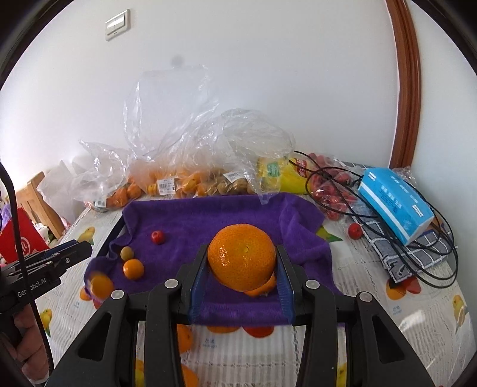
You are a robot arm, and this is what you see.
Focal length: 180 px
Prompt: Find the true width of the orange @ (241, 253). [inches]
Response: 1.5in.

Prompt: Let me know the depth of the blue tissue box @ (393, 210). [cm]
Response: 23.4cm.

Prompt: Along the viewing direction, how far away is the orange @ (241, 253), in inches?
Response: 3.8in.

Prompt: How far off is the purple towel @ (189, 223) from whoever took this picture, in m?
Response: 0.328m.

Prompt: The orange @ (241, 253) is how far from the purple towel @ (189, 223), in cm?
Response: 25.2cm.

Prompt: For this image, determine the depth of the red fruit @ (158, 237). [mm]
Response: 284mm.

